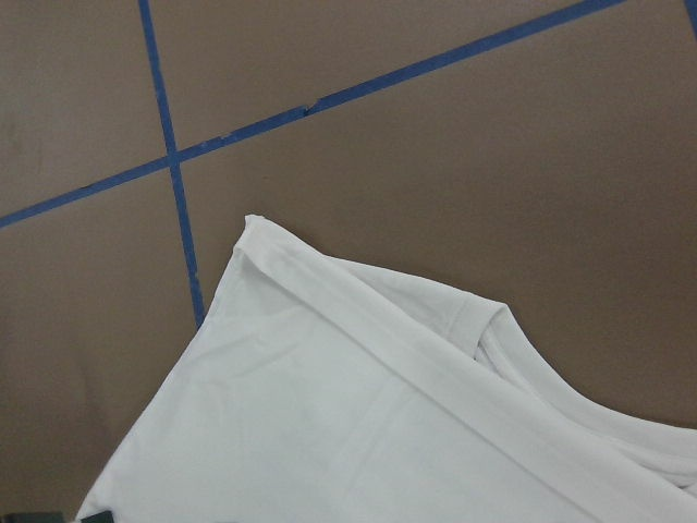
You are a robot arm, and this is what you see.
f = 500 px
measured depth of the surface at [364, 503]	35.4 cm
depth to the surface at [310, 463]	37.0 cm
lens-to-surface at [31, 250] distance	47.1 cm
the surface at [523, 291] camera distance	33.8 cm
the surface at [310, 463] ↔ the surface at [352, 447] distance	3.5 cm
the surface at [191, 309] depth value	41.2 cm
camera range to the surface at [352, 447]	36.1 cm
